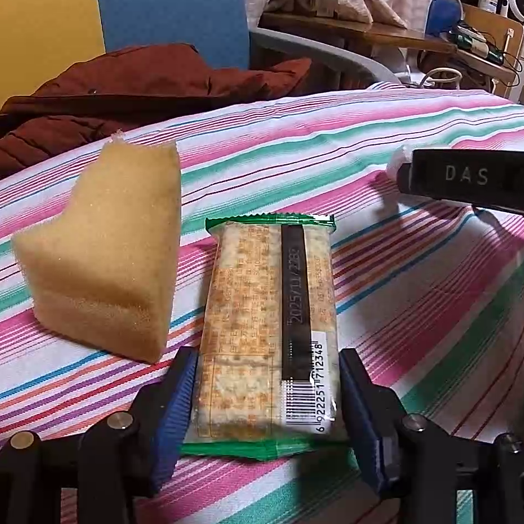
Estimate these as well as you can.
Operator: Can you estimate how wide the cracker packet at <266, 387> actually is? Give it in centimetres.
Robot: ~4.5 centimeters
